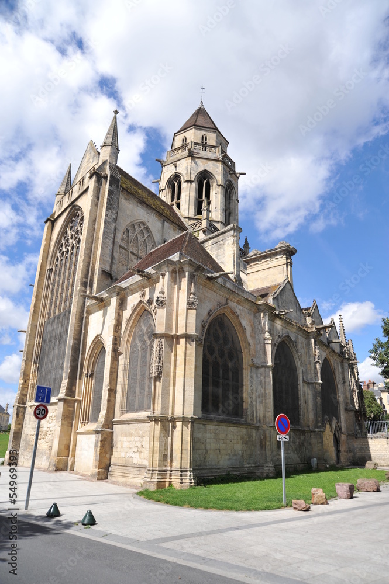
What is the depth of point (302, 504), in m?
8.422
